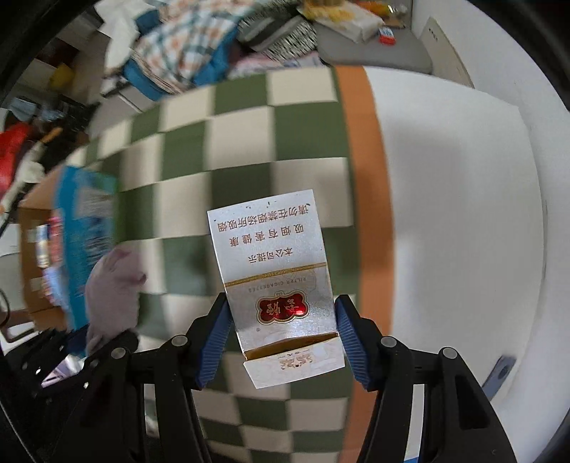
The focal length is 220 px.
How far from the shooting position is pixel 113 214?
27.6 centimetres

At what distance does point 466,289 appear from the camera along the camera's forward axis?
22.0 cm

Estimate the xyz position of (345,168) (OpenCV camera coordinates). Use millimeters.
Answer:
(71, -84, 234)

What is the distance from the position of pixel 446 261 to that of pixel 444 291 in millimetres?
40

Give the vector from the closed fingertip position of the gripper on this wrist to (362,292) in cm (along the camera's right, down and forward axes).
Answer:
(9.0, 2.1, 10.8)

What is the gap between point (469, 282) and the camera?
219 mm

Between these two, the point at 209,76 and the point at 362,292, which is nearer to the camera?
the point at 362,292

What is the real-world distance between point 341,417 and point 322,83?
47.7cm

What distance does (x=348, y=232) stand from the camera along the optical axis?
23.6 centimetres

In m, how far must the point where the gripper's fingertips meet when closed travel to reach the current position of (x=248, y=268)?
0.033

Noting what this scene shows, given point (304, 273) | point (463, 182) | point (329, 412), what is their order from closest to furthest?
point (304, 273), point (463, 182), point (329, 412)

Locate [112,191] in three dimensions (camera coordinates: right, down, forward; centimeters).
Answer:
(-27.8, -8.2, 27.1)

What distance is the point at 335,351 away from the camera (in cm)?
11.8

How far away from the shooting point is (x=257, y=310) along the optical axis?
118mm

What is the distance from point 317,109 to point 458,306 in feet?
1.059

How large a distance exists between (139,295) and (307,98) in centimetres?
36.5

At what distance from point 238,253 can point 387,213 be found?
18.8 cm

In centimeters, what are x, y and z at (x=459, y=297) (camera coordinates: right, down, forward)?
(24.2, 7.6, 22.2)

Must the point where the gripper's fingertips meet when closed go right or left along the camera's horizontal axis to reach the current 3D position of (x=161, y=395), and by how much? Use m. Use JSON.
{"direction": "left", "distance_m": 0.037}

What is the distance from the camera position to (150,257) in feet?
0.889

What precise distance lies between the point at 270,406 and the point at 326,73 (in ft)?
1.575

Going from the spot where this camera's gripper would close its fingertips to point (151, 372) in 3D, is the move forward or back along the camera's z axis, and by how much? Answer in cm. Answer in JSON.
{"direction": "back", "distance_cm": 7.0}

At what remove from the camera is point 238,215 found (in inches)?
4.54

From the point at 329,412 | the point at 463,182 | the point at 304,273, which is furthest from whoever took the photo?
the point at 329,412

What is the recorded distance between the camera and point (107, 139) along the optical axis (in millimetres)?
280

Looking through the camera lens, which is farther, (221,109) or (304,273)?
(221,109)

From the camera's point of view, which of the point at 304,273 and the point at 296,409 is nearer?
the point at 304,273
